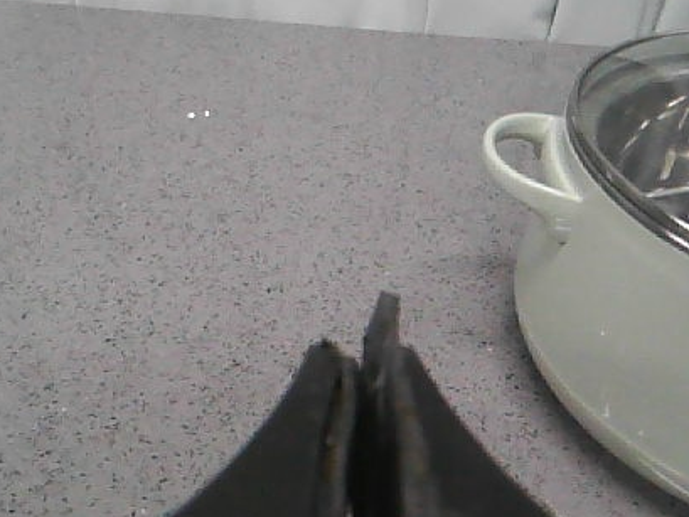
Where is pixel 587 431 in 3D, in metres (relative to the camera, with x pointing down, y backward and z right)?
(0.083, -0.400, 0.117)

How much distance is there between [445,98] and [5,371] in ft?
1.287

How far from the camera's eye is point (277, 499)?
78 mm

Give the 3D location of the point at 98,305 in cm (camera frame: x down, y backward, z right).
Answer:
(2.5, -44.8, -13.1)

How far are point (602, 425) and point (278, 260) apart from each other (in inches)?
8.25

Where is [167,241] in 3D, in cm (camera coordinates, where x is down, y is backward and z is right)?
(-1.0, -49.4, -10.5)

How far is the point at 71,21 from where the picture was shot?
72.5cm

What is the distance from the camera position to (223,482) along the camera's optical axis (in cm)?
8.2

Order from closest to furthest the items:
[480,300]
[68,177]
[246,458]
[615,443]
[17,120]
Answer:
1. [246,458]
2. [615,443]
3. [480,300]
4. [68,177]
5. [17,120]

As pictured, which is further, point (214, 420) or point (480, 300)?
point (480, 300)

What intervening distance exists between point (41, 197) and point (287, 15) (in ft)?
1.064

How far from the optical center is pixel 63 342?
0.426 meters

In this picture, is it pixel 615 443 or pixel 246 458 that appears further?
pixel 615 443

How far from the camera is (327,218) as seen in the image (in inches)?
20.51

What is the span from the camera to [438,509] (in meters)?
0.077

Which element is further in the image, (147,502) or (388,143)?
(388,143)

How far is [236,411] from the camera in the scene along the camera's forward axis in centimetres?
39.8

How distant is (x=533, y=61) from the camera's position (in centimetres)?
71.9

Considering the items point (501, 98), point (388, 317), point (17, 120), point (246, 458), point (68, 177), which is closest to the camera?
point (246, 458)

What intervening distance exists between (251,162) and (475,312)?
19.7cm

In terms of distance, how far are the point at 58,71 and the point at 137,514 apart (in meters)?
0.411

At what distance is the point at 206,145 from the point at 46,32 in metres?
0.226

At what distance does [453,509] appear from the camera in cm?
7.7
